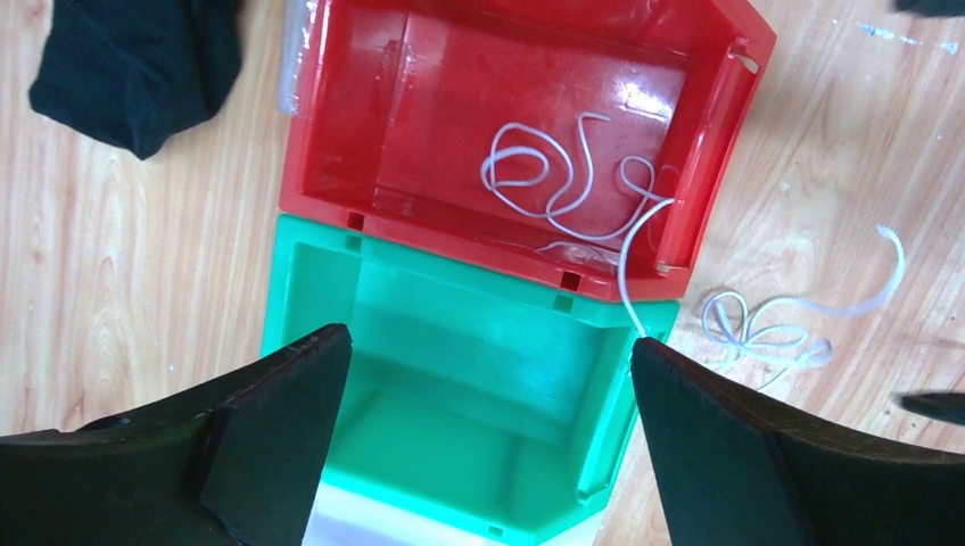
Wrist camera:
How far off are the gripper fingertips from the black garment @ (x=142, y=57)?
21.1 cm
